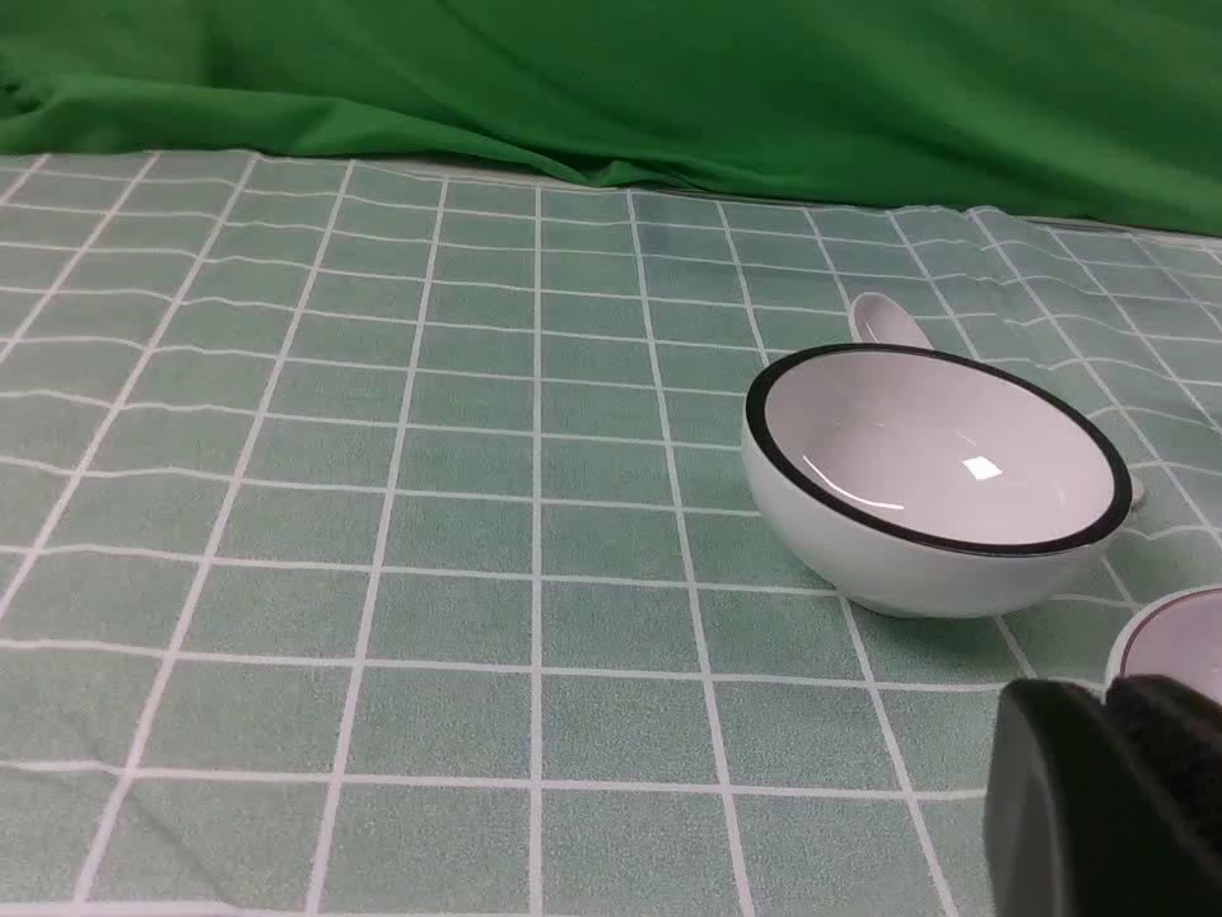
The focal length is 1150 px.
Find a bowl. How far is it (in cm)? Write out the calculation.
Location: (937, 482)
Edge pixels: (747, 476), (1130, 487)
Size in the image = √((1130 − 747)² + (487 − 476)²) = 383 px
Real size ≈ 11.1 cm
Depth = focal length × real size / size in the image = 1150 × 11.1 / 383 = 33.3 cm
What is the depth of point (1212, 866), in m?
0.085
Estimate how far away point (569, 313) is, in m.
0.487
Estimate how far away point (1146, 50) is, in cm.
61.2
